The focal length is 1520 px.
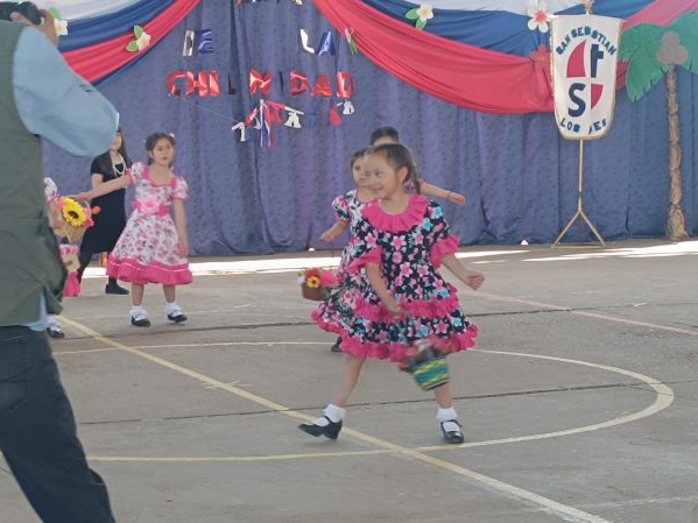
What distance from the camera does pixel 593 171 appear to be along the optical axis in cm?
1903

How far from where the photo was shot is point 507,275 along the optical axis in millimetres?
14436

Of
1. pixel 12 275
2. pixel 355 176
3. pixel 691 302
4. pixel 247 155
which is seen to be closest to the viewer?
pixel 12 275

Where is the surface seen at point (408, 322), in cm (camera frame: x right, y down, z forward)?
(26, 26, 663)

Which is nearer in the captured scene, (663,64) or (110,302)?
(110,302)

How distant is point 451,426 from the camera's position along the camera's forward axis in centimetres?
643

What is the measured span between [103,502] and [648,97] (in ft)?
53.7

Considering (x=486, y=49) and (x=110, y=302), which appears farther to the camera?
(x=486, y=49)

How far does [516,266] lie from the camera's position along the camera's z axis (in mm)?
15504

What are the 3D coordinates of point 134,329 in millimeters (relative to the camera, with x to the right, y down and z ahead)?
(-1489, 470, 10472)

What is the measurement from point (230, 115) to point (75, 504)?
1372cm

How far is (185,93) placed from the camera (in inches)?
661

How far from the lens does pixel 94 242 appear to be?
12.3 metres

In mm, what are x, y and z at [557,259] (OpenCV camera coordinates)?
(2228, -25, 16371)

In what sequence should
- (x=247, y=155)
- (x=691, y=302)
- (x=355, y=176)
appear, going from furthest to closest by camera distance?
1. (x=247, y=155)
2. (x=691, y=302)
3. (x=355, y=176)

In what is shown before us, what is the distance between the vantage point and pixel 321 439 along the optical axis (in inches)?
255

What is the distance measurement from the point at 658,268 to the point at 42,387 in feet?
39.5

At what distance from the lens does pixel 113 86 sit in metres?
16.6

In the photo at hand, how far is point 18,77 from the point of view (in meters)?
3.48

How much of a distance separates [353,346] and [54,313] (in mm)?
3062

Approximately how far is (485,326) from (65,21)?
7.19 m

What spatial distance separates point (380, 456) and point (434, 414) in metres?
0.99

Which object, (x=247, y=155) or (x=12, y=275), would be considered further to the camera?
(x=247, y=155)
